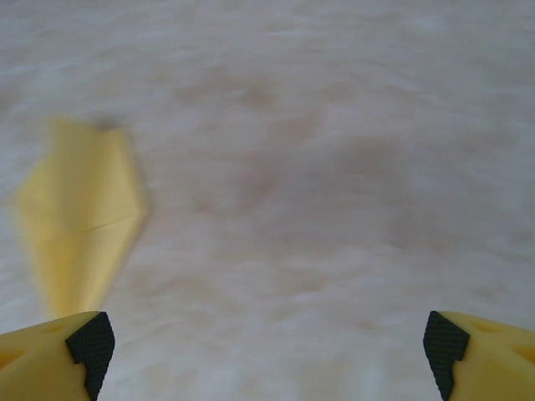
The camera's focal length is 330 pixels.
### In this image, is the plane seen at (79, 220) less than 20 inches from the tips of the fingers? Answer yes or no.
yes

